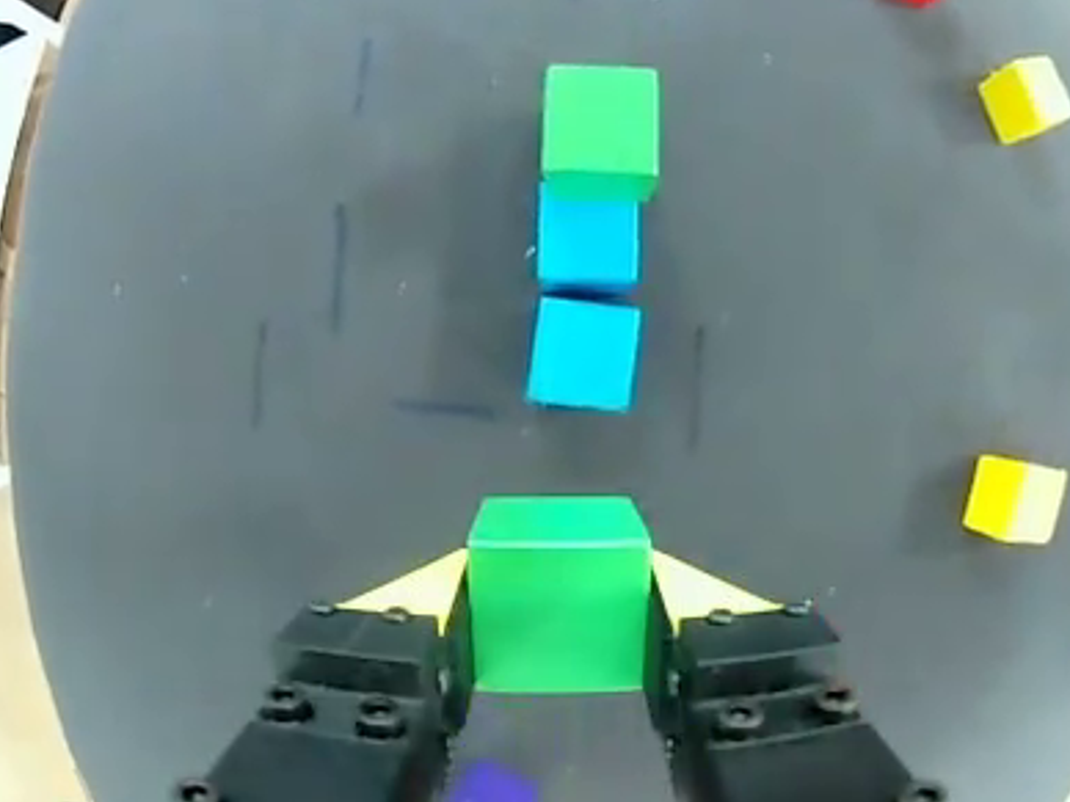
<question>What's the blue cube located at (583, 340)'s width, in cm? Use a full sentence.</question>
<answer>A grasp on the blue cube located at (583, 340) requires a jaw opening of about 3.0 centimeters.</answer>
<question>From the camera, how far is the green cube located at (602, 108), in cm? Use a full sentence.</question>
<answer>From the viewpoint of this photo, the green cube located at (602, 108) is 14.3 centimeters away.</answer>
